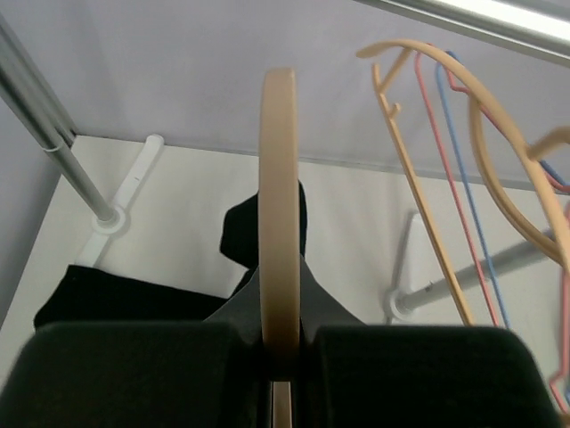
the surface at 127,132 range from camera = 67cm
camera range to the surface at 499,14 = 14cm
the surface at 466,101 depth value = 56cm
